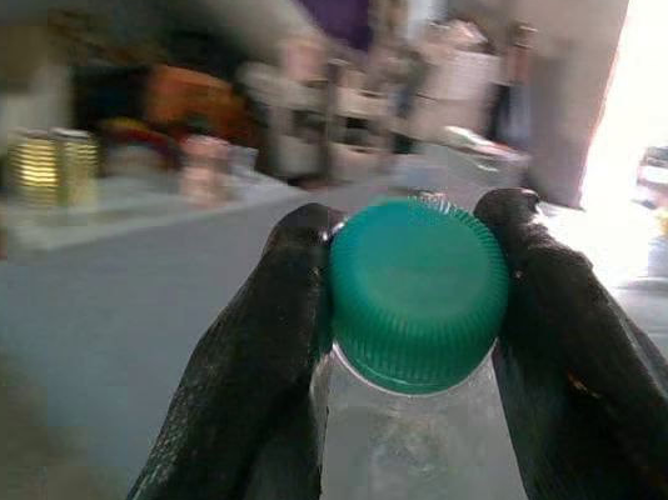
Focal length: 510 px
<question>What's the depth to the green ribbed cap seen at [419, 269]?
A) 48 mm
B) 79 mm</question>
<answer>B</answer>
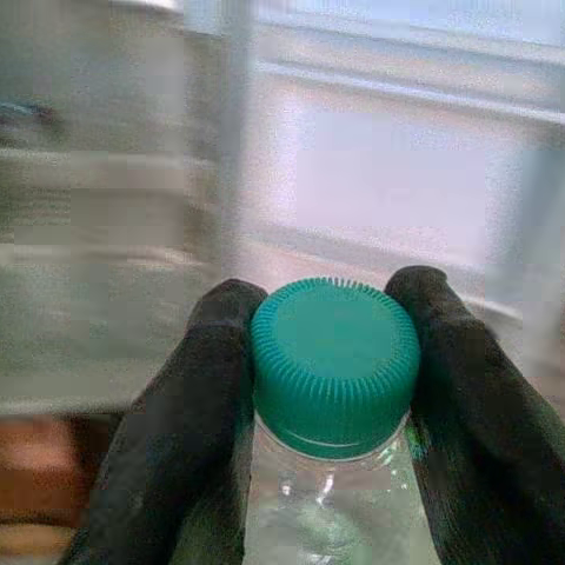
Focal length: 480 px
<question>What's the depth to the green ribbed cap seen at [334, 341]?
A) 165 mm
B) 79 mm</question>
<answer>B</answer>
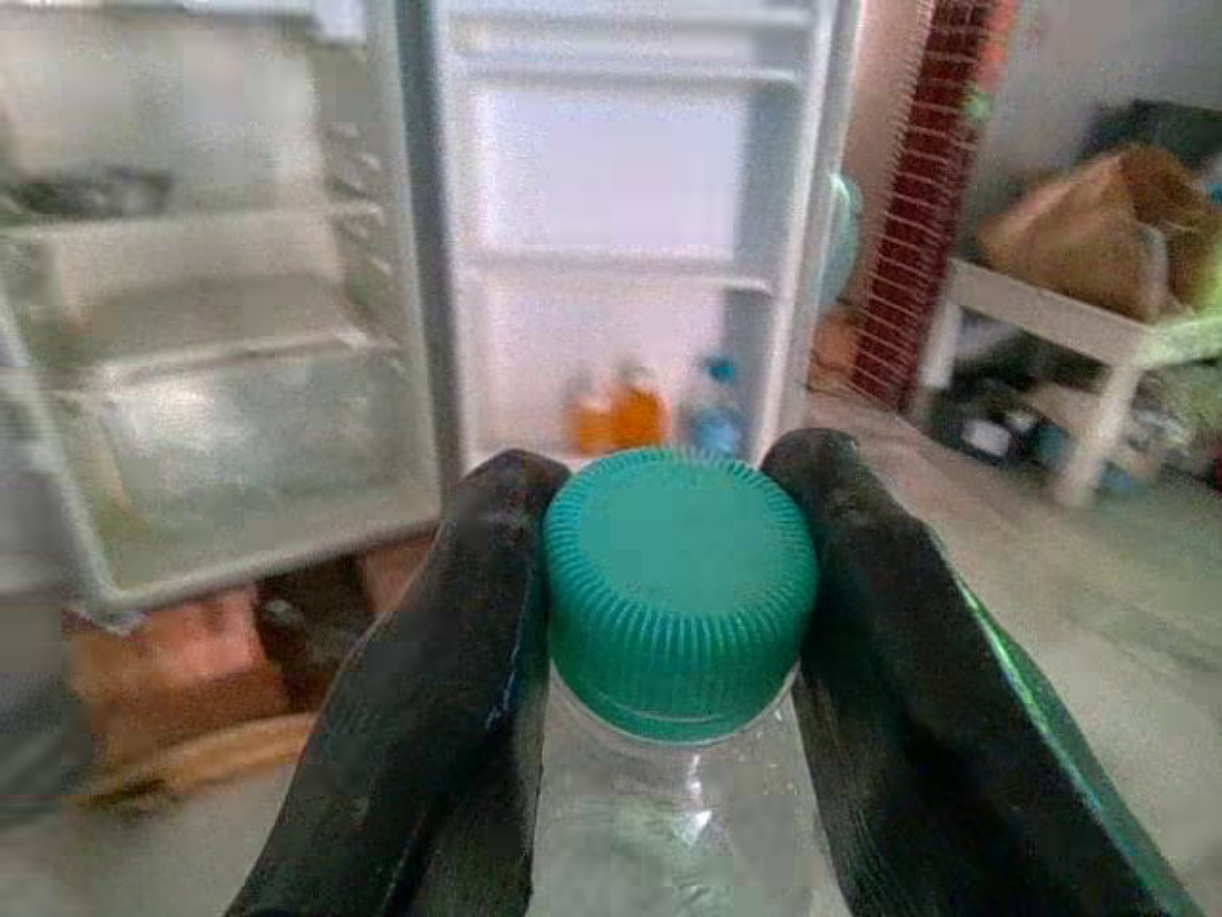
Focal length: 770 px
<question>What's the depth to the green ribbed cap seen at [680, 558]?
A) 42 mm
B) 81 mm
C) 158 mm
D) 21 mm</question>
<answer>B</answer>
